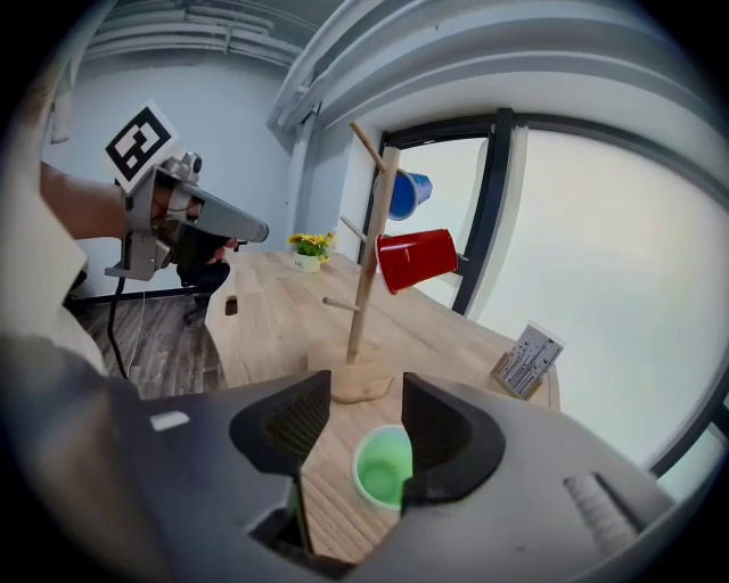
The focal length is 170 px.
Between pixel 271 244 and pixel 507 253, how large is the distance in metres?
2.23

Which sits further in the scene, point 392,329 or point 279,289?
point 279,289

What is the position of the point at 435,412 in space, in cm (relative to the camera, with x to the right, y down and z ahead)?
(3.2, 5.9, 6.8)

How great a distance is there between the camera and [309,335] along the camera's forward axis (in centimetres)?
35.0

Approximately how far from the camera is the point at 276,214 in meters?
1.78

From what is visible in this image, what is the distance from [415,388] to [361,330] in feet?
0.58

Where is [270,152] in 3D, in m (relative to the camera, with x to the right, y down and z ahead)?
(-1.076, -1.510, 1.452)

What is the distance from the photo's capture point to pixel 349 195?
1.19 meters

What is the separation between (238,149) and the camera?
1246mm

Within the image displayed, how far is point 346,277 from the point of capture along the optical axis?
78.1 centimetres

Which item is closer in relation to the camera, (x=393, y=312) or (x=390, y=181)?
(x=390, y=181)

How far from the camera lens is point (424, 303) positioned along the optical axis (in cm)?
65.0

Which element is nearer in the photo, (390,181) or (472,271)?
(390,181)

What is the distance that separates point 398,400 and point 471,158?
3.852 ft

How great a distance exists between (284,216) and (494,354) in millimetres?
2005

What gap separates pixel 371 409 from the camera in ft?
0.71

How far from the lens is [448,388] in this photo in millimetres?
77
